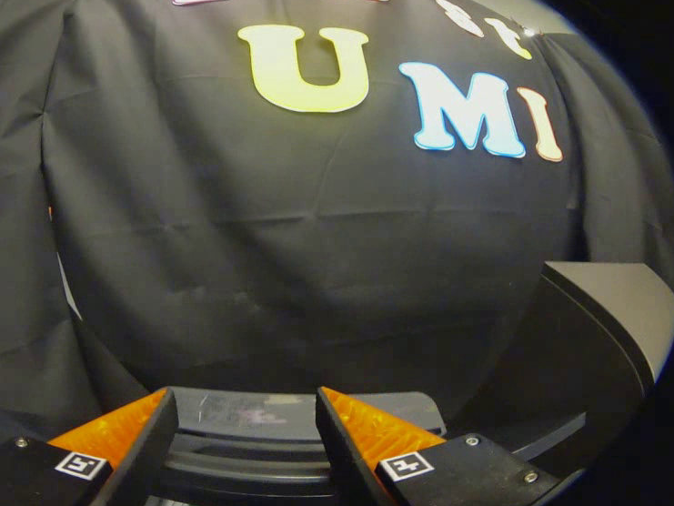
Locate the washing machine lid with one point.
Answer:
(247, 450)

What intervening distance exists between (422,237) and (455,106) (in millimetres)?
429

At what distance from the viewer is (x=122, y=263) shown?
1.695 feet

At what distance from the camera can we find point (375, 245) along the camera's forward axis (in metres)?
0.726

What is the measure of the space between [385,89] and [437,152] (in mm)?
220

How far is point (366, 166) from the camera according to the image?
0.677 m

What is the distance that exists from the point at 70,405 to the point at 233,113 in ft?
2.772

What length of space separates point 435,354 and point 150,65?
1179mm

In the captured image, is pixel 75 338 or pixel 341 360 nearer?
pixel 75 338

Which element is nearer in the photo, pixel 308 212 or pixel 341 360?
pixel 308 212

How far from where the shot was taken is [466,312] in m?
0.834

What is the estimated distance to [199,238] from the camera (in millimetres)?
598

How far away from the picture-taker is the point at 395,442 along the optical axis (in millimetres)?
91

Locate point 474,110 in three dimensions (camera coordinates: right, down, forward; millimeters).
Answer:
(419, -449, 680)

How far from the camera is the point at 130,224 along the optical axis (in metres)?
0.517

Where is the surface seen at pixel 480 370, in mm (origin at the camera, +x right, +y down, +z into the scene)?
(557, 459, 918)

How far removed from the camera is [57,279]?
0.411 meters

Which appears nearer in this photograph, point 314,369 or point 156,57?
point 156,57
